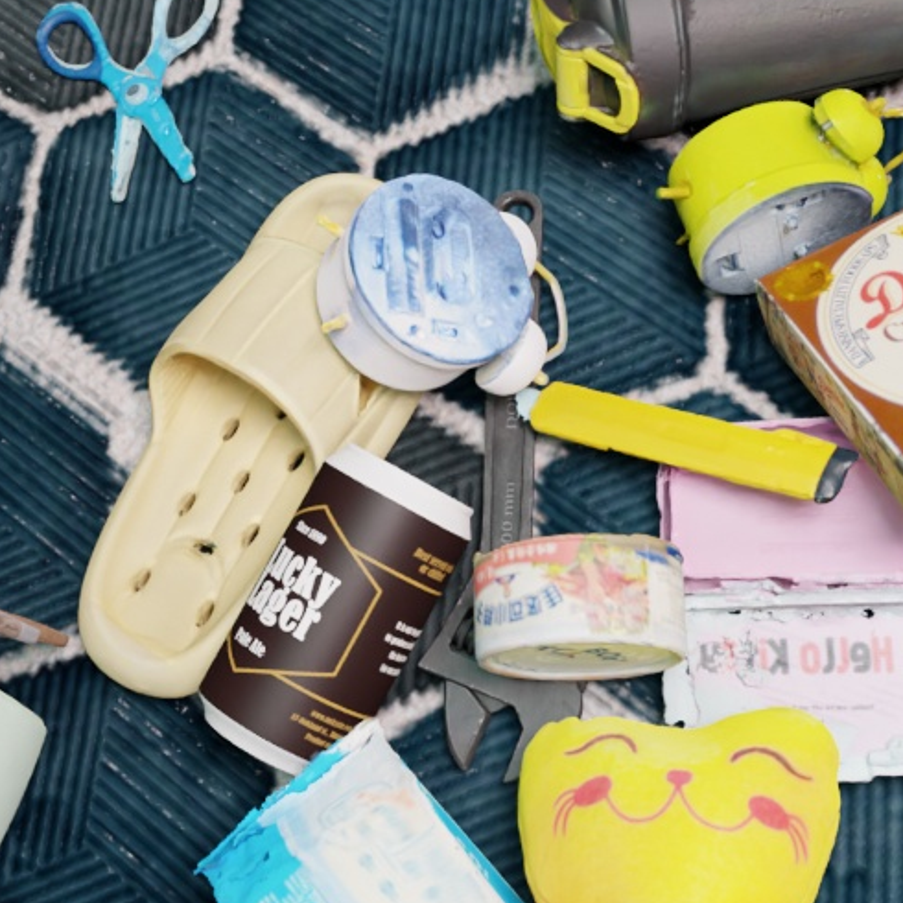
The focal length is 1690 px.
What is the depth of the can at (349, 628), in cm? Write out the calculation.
Opposite edges: (412, 475), (255, 758)
True size across the view: about 13.7 cm
Size in pixels = sqrt((412 - 255)^2 + (758 - 475)^2) = 324 px
Distance = focal length * true size / size in pixels = 1690 * 13.7 / 324 = 71.5 cm
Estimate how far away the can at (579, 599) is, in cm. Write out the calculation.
Opposite edges: (472, 607), (685, 607)
True size across the view: about 8.5 cm
Size in pixels = 685 - 472 = 213 px
Distance = focal length * true size / size in pixels = 1690 * 8.5 / 213 = 67.4 cm
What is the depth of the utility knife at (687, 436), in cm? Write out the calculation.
Opposite edges: (518, 401), (845, 477)
True size across the view: about 14.3 cm
Size in pixels = sqrt((845 - 518)^2 + (477 - 401)^2) = 336 px
Distance = focal length * true size / size in pixels = 1690 * 14.3 / 336 = 71.9 cm
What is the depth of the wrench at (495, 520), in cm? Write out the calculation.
Opposite edges: (495, 200), (540, 726)
True size across the view: about 23.7 cm
Size in pixels = sqrt((540 - 495)^2 + (726 - 200)^2) = 528 px
Distance = focal length * true size / size in pixels = 1690 * 23.7 / 528 = 75.9 cm
